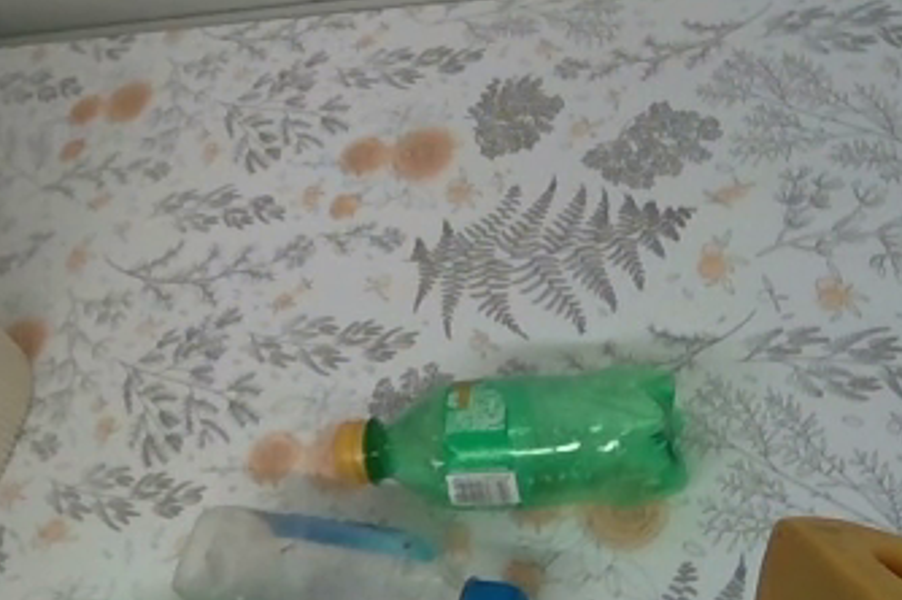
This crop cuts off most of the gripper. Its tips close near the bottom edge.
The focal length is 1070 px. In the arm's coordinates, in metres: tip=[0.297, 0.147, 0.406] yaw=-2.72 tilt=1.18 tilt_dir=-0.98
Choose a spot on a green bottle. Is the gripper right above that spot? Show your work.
Green bottle: at (533, 436)
Where the gripper would land: below the picture
Error right in the picture ≈ -0.059 m
Error up in the picture ≈ 0.176 m
Picture right, in the arm's axes = (cos(yaw), sin(yaw)) = (cos(-2.72), sin(-2.72)) = (-0.912, -0.409)
Picture up, in the arm's axes = (-sin(yaw), cos(yaw)) = (0.409, -0.912)
Move = error right × picture right + error up × picture up = -0.059 × (-0.912, -0.409) + 0.176 × (0.409, -0.912) = (0.126, -0.136) m
Target = tip + move = (0.297, 0.147) + (0.126, -0.136) = (0.423, 0.011) m
Length of the move = √(0.126² + (-0.136)²) = 0.185 m
Lined up (within 0.02 m)? 0.185 ≥ 0.02, so no
